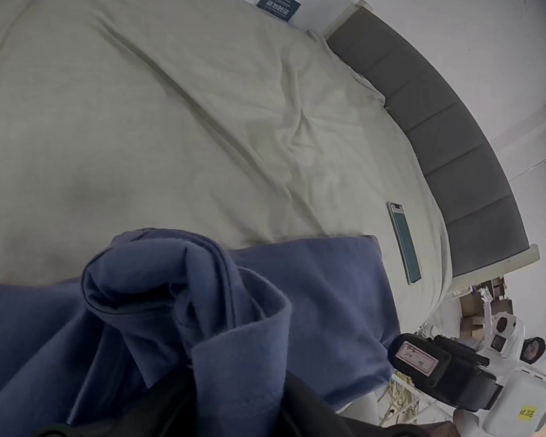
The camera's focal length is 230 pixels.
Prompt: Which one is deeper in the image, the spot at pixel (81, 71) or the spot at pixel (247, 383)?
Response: the spot at pixel (81, 71)

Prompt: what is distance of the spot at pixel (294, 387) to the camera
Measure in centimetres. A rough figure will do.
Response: 7 centimeters

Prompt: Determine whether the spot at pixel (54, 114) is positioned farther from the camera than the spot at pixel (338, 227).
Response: no

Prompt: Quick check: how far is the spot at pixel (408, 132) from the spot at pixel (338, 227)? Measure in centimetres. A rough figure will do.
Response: 64 centimeters

